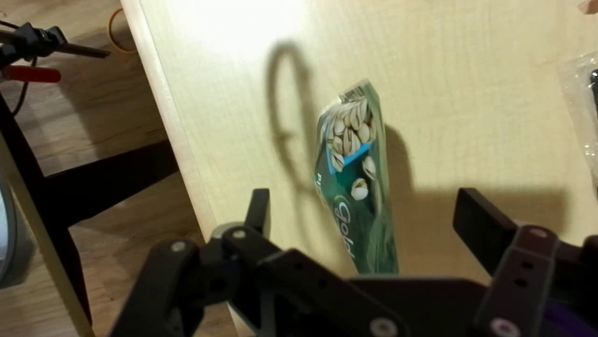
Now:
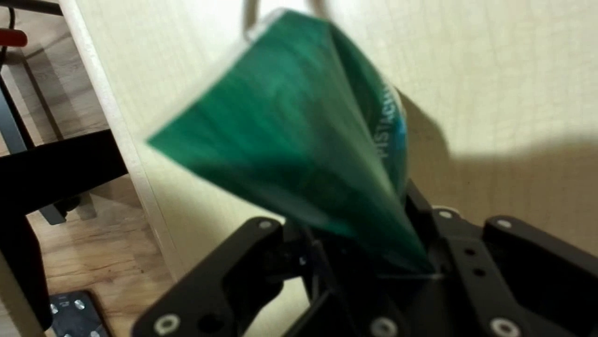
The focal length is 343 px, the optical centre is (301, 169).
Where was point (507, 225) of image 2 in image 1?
on the gripper
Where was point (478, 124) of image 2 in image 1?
[443, 148]
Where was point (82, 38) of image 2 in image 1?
[161, 86]
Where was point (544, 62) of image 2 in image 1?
[480, 110]
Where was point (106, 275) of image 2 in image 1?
hidden
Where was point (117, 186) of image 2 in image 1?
hidden
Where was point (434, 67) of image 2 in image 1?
[416, 112]
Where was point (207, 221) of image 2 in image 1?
hidden
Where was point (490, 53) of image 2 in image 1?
[449, 104]
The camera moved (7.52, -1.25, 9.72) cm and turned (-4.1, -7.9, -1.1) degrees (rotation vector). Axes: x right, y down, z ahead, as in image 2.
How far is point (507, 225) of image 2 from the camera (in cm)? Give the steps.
Same point in image 1: it moves with the camera, so can't triangulate
Estimated depth ≈ 11.8 cm
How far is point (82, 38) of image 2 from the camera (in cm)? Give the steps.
Same point in image 1: (161, 86)
Lens distortion: small
Without the rotation = (161, 86) rotated by (4.1, 7.9, 1.1) degrees = (213, 62)
Parallax in x = 213 - 82 = 131 px
Pixels from centre = 213 - 301 = -88 px
Depth = (focal length * move right - pixels from centre * move ahead) / parallax = (343 * 7.52 - (-88) * 9.72) / 131 = (2579.36 - (-855.36)) / 131 = 3434.72 / 131 = 26.2 cm
